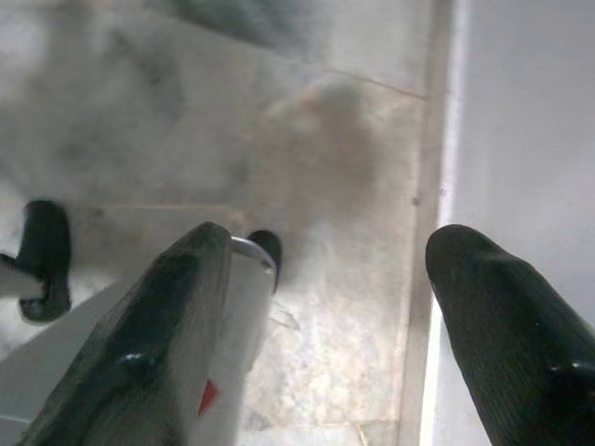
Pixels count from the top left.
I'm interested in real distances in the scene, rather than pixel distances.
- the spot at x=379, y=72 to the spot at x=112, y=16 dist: 18 in
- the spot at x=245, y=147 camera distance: 24 in
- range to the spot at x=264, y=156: 25 in
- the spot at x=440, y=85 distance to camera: 23 in
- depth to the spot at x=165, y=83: 24 in
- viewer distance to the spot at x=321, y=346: 25 in
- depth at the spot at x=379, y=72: 25 in
